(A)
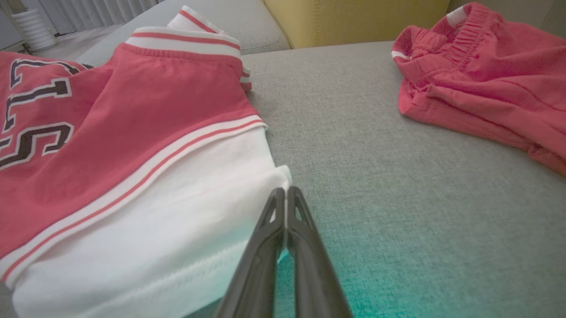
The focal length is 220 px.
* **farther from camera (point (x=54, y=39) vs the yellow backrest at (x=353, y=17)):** point (x=54, y=39)
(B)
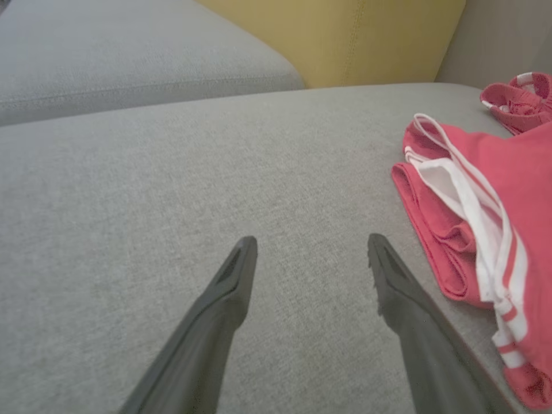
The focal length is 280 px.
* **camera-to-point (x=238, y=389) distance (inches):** 4
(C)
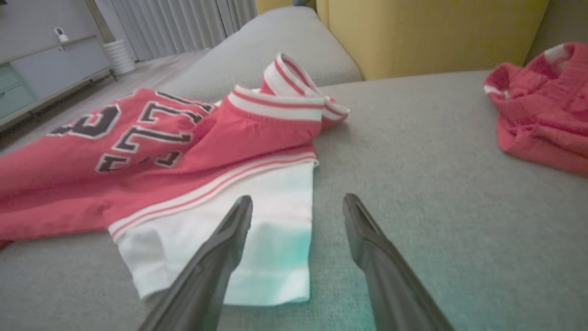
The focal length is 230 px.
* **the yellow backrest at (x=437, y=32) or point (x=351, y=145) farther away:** yellow backrest at (x=437, y=32)
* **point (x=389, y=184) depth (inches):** 7
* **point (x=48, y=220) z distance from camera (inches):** 7
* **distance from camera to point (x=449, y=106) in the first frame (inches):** 6
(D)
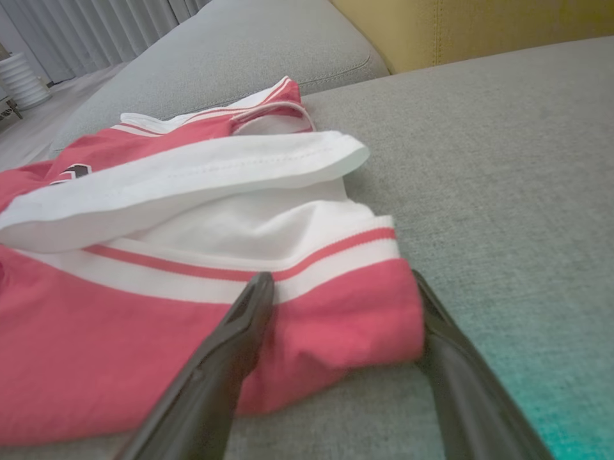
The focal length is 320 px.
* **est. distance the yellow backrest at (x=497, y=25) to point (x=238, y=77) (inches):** 13
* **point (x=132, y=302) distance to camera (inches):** 4
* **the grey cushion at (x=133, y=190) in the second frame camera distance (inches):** 8
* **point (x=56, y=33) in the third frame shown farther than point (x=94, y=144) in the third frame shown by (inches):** 79
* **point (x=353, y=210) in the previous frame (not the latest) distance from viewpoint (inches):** 4
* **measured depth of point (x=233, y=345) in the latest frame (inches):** 3
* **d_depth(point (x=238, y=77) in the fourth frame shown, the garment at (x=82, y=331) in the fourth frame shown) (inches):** 15
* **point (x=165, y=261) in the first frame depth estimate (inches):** 4
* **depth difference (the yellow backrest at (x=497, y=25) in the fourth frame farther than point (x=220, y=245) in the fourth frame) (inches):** 9
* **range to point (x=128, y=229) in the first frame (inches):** 4
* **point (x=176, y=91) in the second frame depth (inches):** 19
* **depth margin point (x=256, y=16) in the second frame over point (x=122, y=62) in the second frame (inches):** 12
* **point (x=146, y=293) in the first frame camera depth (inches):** 4
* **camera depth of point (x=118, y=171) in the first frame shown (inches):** 5
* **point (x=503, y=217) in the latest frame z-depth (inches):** 4
